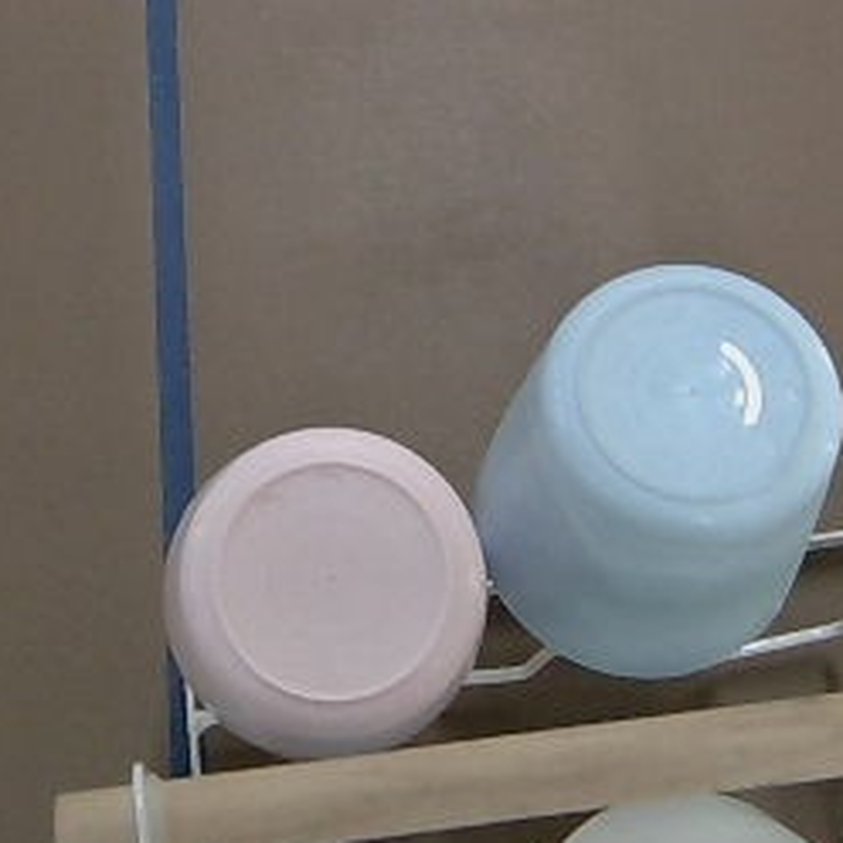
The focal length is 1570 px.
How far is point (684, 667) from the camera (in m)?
0.35
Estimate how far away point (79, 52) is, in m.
0.52
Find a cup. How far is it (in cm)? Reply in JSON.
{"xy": [657, 463], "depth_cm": 29.5}
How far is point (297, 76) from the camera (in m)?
0.51
